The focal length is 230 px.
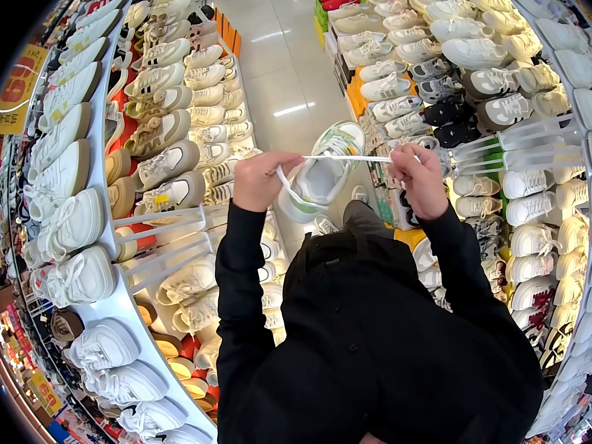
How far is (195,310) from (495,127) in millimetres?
1006

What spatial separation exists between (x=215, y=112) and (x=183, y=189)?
47.9 cm

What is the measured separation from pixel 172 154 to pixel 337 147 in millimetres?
437

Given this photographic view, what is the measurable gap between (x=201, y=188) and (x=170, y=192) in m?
0.085

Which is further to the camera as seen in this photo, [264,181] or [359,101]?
[359,101]

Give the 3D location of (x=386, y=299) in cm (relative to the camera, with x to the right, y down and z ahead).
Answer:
(12.8, 10.9, 29.4)

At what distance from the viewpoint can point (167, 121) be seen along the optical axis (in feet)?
1.698

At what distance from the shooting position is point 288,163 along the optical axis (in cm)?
32.9

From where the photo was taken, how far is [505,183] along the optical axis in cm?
45.4

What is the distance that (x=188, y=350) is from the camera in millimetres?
587

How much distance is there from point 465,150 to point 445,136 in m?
0.107

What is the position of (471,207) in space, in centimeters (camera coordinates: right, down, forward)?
(71.7, -7.4, 73.9)

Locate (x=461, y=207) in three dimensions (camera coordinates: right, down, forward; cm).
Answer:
(68.4, -7.5, 77.4)

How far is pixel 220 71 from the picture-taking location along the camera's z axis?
2.699 feet

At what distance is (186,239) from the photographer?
1.999 feet

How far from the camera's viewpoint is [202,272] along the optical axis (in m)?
0.546

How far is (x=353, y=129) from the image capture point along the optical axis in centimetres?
42.0

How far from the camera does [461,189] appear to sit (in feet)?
2.492

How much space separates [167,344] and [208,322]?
158 mm
